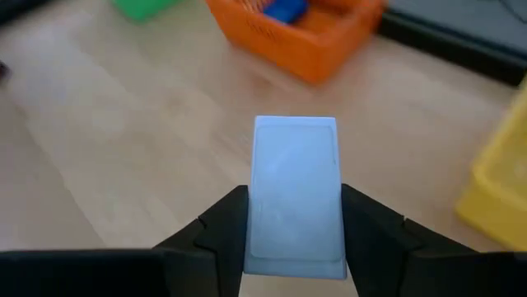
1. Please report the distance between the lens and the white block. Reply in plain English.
9.2 cm or so.
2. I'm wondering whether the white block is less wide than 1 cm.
No
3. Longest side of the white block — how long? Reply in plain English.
I'd put the white block at 5.8 cm.
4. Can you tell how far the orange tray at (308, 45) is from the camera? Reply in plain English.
Approximately 20.3 cm.
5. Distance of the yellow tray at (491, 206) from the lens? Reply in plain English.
13.6 cm.
